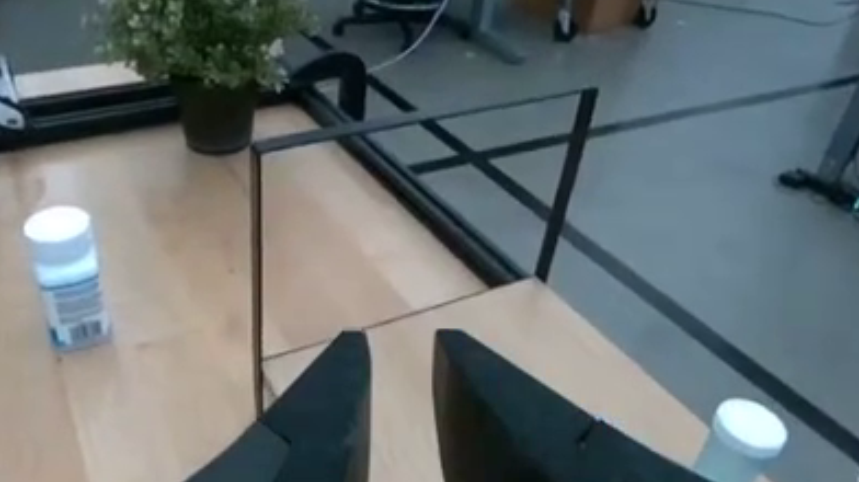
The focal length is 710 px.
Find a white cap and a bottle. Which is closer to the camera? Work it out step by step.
White cap: pixel (748, 426), depth ~ 28.8 cm
Bottle: pixel (60, 224), depth ~ 42.9 cm
Comparison: 28.8 < 42.9
Answer: white cap
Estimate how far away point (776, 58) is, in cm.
339.6
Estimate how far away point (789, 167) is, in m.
2.503
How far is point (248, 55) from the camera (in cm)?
58.6
